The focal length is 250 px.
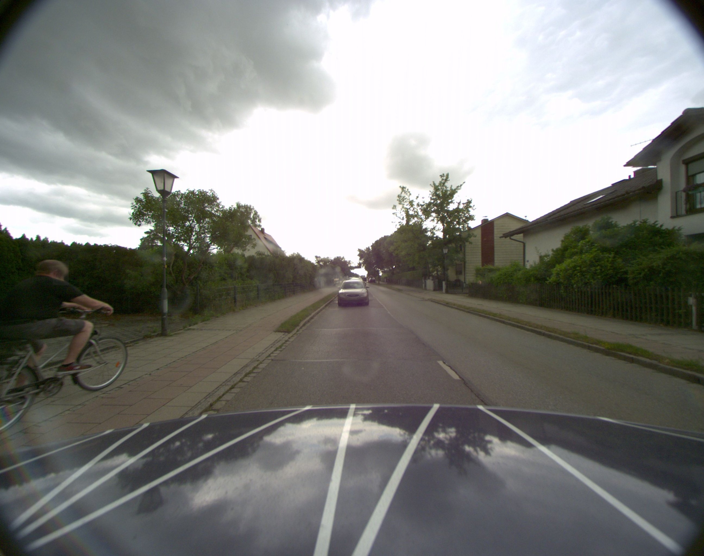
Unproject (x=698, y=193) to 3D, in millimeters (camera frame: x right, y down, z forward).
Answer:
(12030, -3049, 8621)

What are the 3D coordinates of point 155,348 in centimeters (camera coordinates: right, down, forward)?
(-460, 157, 574)

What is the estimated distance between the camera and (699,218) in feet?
28.1

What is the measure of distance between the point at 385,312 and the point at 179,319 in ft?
27.6

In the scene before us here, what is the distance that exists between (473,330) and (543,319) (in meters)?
3.12

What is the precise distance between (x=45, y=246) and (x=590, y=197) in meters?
28.9

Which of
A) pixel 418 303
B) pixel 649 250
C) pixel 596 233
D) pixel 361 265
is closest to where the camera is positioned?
pixel 649 250

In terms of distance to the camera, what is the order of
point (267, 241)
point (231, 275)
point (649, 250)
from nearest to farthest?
point (649, 250)
point (231, 275)
point (267, 241)

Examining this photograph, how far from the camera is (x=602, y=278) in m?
8.13

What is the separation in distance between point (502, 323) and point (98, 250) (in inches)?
587

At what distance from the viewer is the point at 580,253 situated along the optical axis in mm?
9440

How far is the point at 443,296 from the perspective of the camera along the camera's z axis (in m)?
19.9

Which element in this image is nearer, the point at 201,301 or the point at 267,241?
the point at 201,301

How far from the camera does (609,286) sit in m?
8.06

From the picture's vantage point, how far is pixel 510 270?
44.4ft

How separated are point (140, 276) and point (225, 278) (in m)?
3.48

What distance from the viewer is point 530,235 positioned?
17846mm

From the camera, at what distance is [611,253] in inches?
349

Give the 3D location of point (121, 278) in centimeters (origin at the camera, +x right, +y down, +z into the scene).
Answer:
(-857, -8, 912)

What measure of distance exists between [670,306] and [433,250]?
82.0 ft

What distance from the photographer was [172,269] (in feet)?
34.2

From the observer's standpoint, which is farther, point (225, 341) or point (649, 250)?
point (649, 250)

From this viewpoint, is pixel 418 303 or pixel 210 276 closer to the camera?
pixel 210 276
